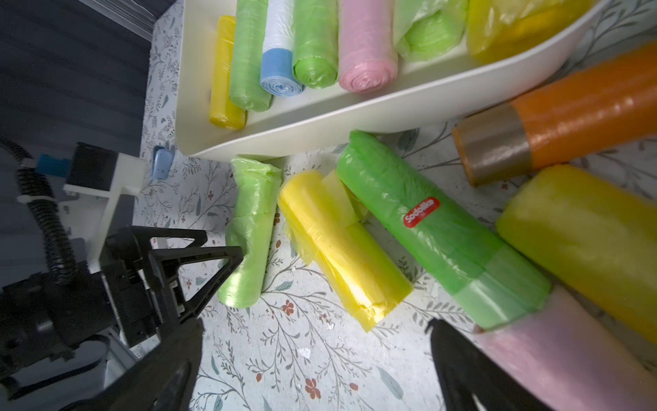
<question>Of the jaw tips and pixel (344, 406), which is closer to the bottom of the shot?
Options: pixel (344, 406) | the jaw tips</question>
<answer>pixel (344, 406)</answer>
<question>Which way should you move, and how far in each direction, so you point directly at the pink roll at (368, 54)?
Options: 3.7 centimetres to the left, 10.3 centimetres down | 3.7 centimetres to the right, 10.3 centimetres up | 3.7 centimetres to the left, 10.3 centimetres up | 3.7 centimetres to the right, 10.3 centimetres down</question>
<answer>3.7 centimetres to the right, 10.3 centimetres up</answer>
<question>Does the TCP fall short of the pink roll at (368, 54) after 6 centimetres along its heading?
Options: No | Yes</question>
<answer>Yes</answer>
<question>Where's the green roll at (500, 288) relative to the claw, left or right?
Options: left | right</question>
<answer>right</answer>
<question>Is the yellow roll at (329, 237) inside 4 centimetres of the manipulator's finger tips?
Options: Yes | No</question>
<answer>No</answer>
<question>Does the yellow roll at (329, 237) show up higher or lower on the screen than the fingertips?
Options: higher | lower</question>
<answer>higher</answer>
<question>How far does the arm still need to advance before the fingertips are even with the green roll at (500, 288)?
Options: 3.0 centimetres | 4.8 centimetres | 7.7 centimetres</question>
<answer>3.0 centimetres</answer>
